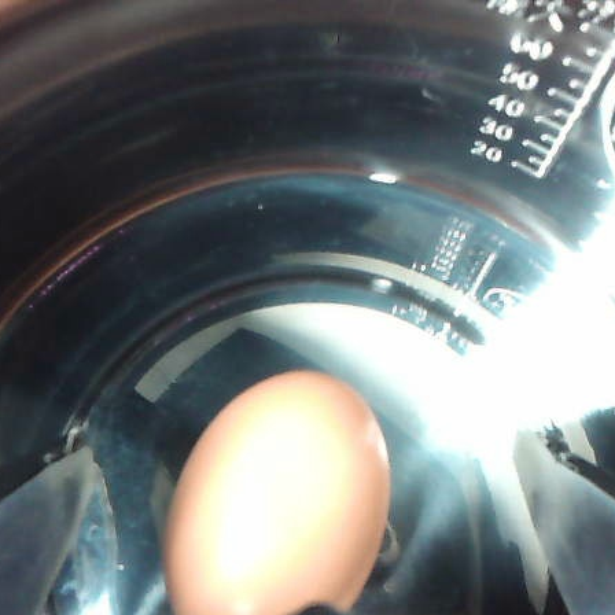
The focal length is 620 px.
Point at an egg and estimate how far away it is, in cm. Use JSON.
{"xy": [277, 509], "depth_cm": 10.5}
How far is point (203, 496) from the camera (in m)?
0.111
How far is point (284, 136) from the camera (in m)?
0.147
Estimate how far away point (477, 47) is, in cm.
11.7
